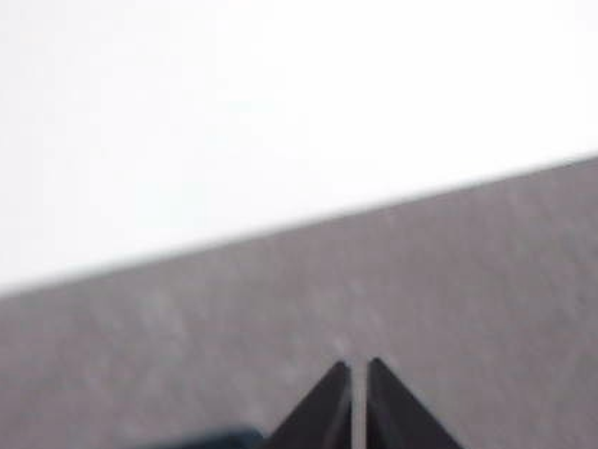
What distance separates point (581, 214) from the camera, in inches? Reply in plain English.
The camera is separated from point (581, 214) by 23.9 inches.
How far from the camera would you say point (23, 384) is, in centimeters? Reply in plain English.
Seen from the camera, point (23, 384) lies at a depth of 58.9 centimeters.
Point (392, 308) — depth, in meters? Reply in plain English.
The range from the camera to point (392, 308) is 0.541 meters.
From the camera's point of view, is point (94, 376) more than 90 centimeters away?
No.
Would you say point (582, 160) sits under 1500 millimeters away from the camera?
Yes.
